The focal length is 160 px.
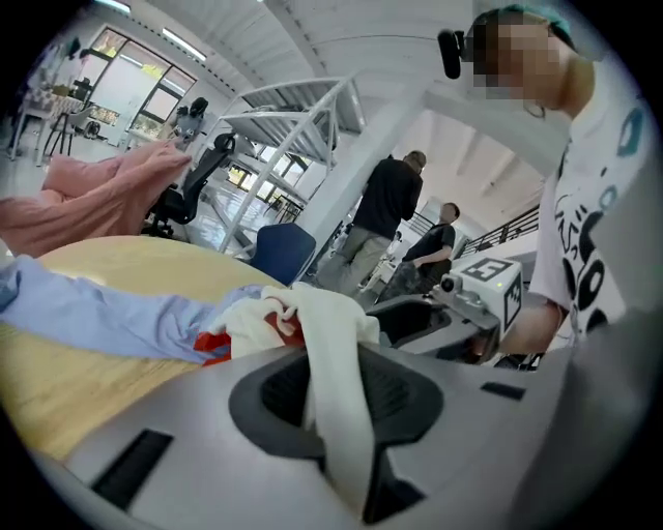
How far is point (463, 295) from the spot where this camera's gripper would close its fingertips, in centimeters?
16.5

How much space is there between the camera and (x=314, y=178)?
259.60 inches

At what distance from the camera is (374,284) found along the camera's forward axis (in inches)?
154.84

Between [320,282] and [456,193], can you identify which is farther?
[456,193]

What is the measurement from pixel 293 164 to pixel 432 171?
21.404 ft

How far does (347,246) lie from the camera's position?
1.41 metres

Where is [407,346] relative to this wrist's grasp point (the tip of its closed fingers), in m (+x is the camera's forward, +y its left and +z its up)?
(0.011, -0.061, -0.020)

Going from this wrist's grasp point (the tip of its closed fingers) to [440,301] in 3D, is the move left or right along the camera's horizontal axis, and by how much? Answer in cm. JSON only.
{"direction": "right", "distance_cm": 14.1}

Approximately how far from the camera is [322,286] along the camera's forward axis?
1.52m

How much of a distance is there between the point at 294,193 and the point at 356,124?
2.927 ft

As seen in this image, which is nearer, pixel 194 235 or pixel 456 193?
pixel 194 235

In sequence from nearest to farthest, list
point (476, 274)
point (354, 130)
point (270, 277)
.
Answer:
point (476, 274) < point (270, 277) < point (354, 130)

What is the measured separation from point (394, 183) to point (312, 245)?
80.5cm

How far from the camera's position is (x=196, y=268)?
0.791ft

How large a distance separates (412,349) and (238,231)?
7.083 feet

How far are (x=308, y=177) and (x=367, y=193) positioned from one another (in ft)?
21.95

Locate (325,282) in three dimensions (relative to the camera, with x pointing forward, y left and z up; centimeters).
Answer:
(151.4, 4.2, -18.0)

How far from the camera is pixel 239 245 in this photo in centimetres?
170.8

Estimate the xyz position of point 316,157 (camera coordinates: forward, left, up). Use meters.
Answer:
(1.393, 0.136, 1.065)

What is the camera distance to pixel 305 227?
1207mm

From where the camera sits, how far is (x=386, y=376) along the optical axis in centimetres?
6.9

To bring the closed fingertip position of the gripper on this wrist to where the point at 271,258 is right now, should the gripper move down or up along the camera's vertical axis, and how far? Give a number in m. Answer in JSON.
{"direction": "up", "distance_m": 0.089}

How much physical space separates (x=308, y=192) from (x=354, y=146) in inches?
242.84

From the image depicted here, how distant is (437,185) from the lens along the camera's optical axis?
5.94 m

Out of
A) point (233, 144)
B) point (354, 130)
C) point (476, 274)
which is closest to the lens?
point (476, 274)

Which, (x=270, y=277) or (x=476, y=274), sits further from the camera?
(x=270, y=277)

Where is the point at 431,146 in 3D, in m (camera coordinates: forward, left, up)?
(4.953, -4.239, 4.923)
